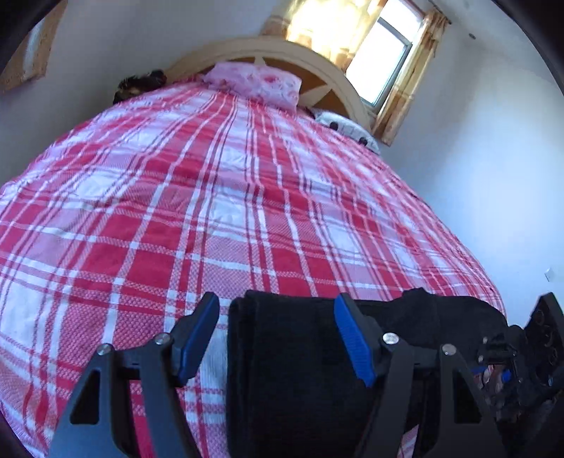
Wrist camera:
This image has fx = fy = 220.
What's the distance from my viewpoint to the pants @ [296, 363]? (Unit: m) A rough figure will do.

around 0.12 m

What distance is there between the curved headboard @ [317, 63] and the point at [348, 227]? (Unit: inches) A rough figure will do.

around 65 in

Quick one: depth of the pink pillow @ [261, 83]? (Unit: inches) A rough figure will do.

around 38 in

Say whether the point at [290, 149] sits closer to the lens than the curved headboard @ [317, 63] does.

yes

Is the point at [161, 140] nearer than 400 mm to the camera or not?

yes

